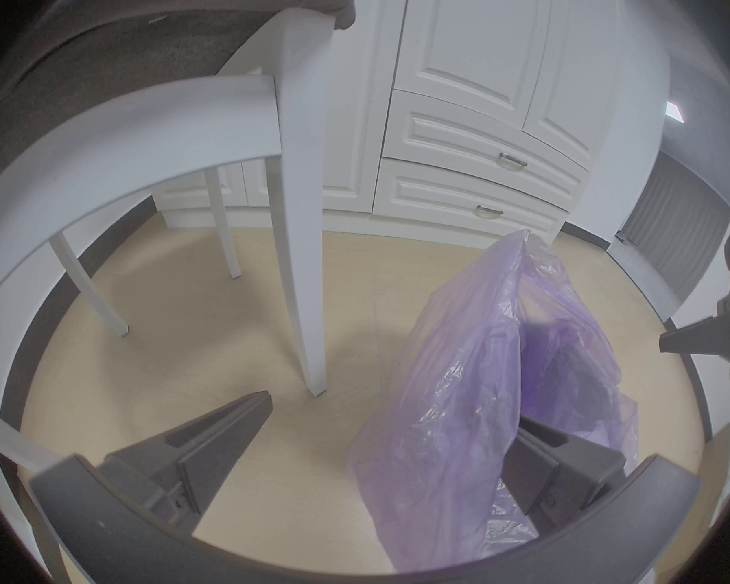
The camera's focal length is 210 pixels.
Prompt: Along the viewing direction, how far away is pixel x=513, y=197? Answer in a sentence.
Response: I'd estimate 592 millimeters.

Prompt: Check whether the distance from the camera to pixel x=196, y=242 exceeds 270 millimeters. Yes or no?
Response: Yes.

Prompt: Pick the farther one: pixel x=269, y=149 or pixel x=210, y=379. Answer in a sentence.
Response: Pixel x=210, y=379 is further.

